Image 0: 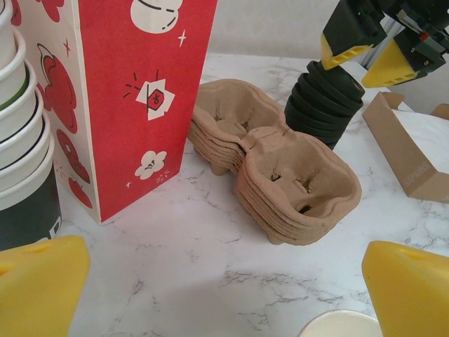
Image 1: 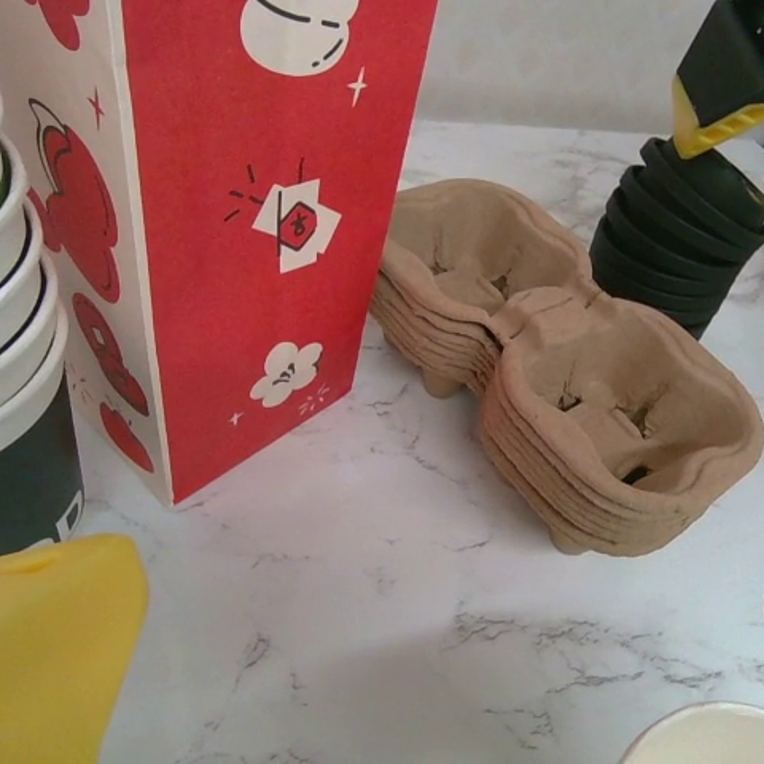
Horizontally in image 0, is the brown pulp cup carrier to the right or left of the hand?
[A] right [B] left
[A]
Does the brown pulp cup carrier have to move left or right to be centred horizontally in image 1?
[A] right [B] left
[B]
